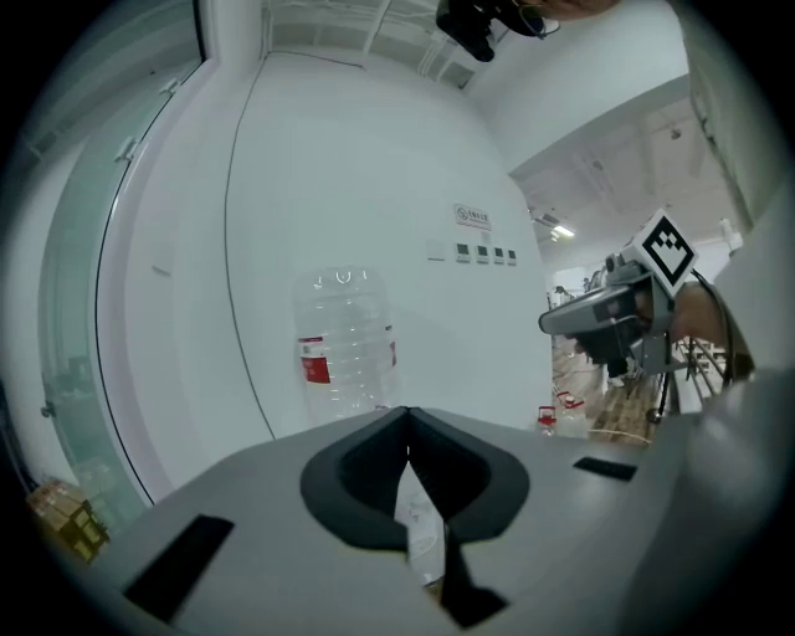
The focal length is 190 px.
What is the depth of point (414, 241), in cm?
74.0
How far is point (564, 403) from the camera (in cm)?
96.9
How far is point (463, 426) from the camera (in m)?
0.081
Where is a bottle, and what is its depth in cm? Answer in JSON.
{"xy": [347, 343], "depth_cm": 38.3}
